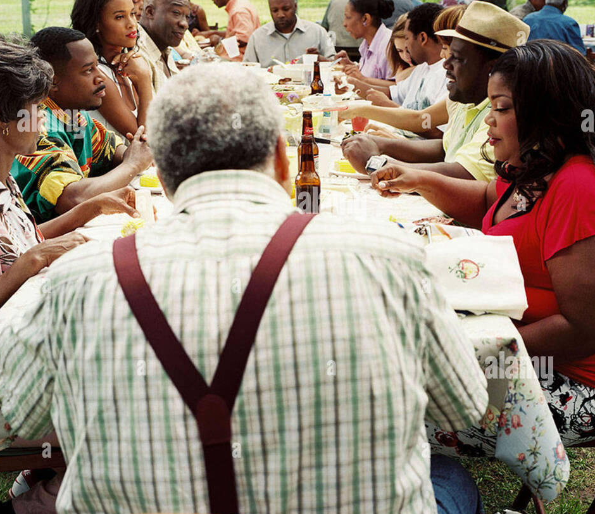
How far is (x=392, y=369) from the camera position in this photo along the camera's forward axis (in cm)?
122

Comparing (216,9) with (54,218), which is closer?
(54,218)

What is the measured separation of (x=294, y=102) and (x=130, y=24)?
3.69 ft

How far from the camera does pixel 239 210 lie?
4.08 ft

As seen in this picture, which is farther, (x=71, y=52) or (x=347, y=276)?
(x=71, y=52)

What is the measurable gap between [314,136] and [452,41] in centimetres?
90

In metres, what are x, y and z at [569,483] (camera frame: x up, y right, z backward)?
(-0.88, 1.06, -2.93)

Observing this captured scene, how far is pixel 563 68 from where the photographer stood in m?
2.14

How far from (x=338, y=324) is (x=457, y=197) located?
182 cm

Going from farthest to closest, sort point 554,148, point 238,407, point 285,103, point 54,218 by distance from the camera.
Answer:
1. point 285,103
2. point 54,218
3. point 554,148
4. point 238,407

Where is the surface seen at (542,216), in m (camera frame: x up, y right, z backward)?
(0.11, 0.69, -2.11)

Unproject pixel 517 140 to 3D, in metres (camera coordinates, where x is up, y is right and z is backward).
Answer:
(0.36, 0.68, -2.31)

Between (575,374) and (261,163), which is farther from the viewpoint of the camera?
(575,374)

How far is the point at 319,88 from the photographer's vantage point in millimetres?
5487

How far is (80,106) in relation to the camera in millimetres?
3337

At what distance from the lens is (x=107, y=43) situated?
4.45 meters

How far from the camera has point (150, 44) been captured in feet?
18.7

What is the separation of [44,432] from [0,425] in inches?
21.5

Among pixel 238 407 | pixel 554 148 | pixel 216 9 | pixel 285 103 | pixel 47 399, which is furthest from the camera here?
pixel 216 9

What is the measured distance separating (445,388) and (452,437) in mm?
847

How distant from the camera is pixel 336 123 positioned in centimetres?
429

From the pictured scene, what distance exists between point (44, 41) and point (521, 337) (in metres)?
2.34

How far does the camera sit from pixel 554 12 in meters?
7.61
